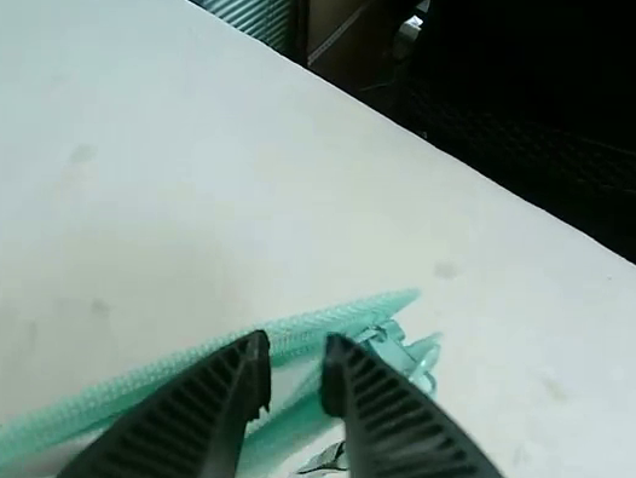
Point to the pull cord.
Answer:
(389,344)

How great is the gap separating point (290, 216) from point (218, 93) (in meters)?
0.141

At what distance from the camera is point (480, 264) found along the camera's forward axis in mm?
435

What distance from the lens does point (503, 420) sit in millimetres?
366

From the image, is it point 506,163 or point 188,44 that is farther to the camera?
point 506,163

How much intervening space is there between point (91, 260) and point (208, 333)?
9.7 centimetres

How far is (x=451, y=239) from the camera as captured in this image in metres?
0.444

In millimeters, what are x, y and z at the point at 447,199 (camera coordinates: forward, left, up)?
(467, -110, 34)

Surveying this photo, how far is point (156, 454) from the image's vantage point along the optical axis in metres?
0.090

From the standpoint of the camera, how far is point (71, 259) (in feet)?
1.222

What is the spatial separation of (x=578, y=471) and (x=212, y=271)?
280 mm

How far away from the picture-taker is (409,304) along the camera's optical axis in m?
0.404

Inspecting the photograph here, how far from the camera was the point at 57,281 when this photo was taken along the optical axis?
36.2cm

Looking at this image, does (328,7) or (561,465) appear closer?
(561,465)

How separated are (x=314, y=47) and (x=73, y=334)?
117.8 centimetres

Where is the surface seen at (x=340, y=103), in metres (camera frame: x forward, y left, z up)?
(0.509, -0.021, 0.125)

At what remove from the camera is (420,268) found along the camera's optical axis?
0.424 meters

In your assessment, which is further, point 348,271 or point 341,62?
point 341,62
